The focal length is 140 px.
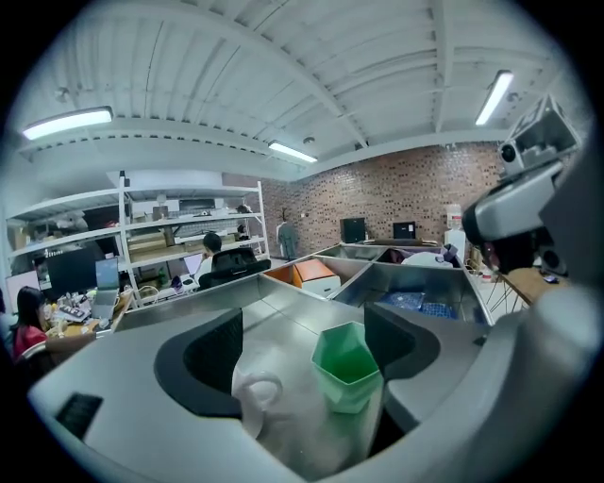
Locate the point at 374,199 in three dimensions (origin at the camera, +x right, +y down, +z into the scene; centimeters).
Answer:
(150.6, -84.7, 281.7)

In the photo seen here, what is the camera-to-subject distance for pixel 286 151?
2.134 m

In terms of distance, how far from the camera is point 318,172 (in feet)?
11.149

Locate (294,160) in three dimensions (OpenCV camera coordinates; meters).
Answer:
(-0.226, -1.918, 3.223)

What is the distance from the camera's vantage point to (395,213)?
2.597 m

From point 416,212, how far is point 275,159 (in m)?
3.344

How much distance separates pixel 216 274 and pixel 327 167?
333.3 cm

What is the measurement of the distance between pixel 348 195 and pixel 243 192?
88.86 inches

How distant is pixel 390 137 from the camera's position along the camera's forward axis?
2.311m

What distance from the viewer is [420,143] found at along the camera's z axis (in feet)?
6.497

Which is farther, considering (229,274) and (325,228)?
(325,228)

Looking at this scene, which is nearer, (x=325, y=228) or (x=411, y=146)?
(x=411, y=146)

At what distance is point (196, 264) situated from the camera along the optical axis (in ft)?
4.312

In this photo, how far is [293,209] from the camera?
418.8 centimetres

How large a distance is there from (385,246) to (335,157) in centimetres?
327.0

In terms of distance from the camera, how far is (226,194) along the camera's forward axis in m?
2.118

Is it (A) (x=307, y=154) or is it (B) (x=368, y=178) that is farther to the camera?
(B) (x=368, y=178)
